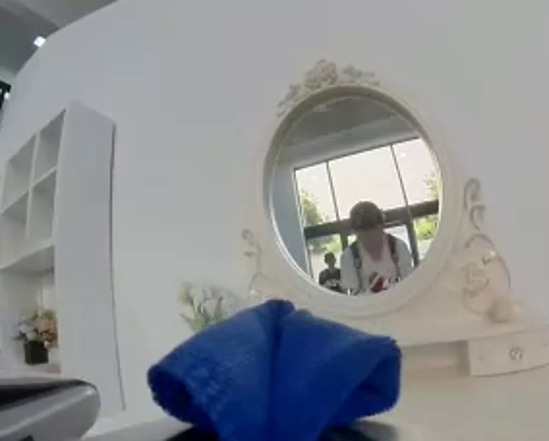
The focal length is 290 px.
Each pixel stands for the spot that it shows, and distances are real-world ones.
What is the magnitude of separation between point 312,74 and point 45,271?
62.89 inches

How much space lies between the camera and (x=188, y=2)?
1279 millimetres

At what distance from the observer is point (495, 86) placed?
0.651 m

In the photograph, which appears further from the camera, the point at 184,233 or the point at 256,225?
the point at 184,233

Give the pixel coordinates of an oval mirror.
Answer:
(362, 215)

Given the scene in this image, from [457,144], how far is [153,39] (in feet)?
4.757

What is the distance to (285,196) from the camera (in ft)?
2.717

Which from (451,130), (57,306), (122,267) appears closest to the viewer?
(451,130)

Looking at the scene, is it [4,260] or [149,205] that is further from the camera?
[4,260]

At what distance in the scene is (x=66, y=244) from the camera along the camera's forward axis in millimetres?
956

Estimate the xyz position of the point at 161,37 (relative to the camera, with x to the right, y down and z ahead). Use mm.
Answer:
(-550, -920, 1295)

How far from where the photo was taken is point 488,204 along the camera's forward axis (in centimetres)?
60.0

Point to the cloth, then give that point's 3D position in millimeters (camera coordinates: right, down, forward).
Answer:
[273, 399], at (0, 56, 81)

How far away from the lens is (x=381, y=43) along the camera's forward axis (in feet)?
2.622

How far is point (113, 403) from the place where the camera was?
0.916 m

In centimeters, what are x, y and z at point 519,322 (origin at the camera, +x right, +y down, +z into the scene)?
(54.0, 20.7, 50.5)

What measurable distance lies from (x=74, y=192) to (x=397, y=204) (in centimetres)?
116.6

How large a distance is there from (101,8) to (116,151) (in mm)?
1547

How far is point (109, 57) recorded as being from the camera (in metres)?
1.507
